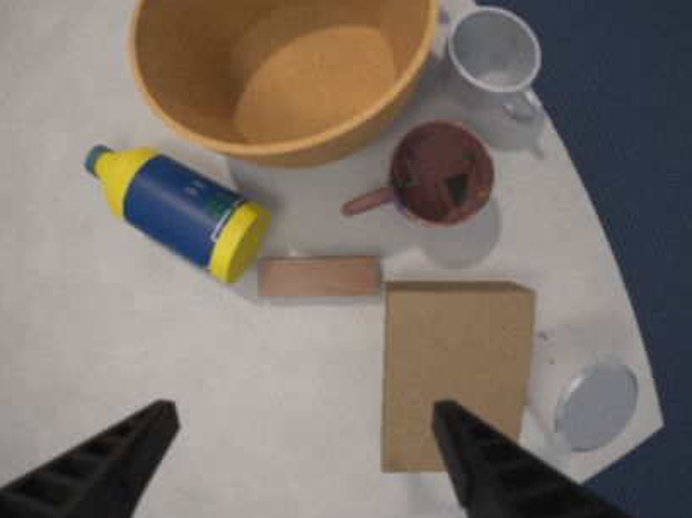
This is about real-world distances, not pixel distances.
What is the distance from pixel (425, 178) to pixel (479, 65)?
4.7 inches

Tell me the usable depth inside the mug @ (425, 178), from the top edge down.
2.7 inches

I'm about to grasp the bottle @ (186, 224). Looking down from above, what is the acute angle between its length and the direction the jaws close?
29 deg

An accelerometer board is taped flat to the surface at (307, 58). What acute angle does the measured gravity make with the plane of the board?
90 deg

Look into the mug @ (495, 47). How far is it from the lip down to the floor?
2.6 inches

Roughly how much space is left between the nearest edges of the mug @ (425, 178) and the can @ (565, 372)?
5.1 inches

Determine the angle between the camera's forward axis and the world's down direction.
6 deg

